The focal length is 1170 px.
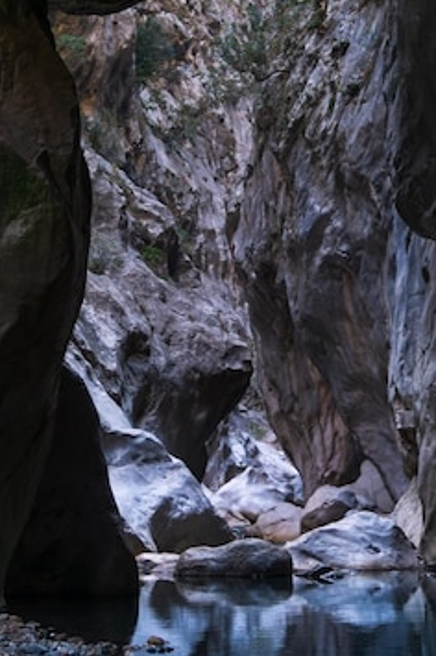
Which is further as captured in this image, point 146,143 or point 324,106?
point 146,143

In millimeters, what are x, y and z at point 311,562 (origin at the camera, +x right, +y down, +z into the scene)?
(1410, 3542, 17851)

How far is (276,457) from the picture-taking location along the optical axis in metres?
49.9

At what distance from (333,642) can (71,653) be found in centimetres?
235

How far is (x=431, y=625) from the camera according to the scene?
967cm

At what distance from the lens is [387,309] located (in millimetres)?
22466

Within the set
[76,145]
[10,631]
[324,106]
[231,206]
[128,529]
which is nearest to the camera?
[10,631]

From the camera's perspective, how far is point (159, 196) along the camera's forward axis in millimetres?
41441

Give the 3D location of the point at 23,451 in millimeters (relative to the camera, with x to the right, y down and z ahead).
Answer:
(-1496, 949, 9042)

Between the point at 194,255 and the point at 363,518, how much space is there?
1031 inches

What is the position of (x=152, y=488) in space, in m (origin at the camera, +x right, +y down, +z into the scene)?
(-1.07, 2.62, 19.26)

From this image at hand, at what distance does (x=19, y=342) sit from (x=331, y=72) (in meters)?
15.5

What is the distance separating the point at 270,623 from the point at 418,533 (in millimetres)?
10059

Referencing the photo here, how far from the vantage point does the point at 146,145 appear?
40.2 meters

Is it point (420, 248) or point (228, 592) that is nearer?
point (228, 592)

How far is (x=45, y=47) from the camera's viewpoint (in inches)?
357

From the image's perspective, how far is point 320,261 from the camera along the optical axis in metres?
24.3

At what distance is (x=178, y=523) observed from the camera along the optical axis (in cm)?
1909

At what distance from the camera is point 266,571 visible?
627 inches

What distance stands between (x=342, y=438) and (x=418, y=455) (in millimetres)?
7732

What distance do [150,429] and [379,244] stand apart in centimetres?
1033

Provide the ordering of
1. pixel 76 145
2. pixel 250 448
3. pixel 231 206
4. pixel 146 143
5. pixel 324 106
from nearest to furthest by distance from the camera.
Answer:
pixel 76 145, pixel 324 106, pixel 231 206, pixel 146 143, pixel 250 448

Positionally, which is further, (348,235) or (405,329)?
(348,235)
